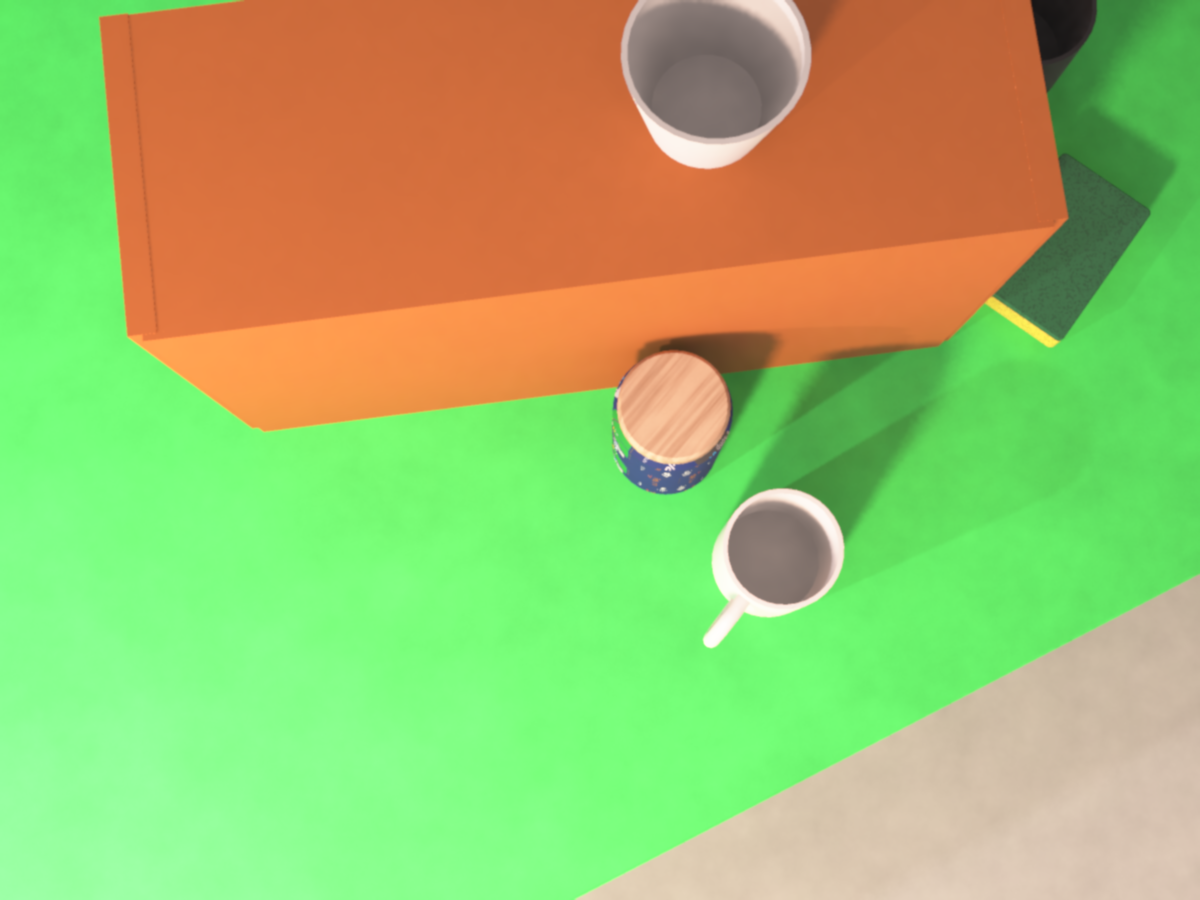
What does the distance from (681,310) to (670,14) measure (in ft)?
0.594

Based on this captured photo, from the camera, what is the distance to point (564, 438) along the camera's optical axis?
3.730 feet

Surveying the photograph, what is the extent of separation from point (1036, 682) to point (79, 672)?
1047 mm

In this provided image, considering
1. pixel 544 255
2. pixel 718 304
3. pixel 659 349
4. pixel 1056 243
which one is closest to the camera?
pixel 544 255

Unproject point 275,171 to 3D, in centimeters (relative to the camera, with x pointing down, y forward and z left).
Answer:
(-14.6, 85.4, 17.0)

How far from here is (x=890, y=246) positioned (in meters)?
0.847

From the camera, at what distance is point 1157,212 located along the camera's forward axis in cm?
115.9

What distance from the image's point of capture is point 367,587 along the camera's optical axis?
1122 mm

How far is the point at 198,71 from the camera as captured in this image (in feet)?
2.828

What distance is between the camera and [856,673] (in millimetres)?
1113

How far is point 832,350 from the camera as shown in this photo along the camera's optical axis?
3.640 feet

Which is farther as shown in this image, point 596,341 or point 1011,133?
point 596,341

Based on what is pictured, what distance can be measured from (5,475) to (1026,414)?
2.340 feet

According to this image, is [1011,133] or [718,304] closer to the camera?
[1011,133]

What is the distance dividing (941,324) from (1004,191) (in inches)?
8.82

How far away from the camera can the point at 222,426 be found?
1.139 meters

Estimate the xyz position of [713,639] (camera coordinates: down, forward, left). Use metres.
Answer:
(0.121, 1.041, -0.073)
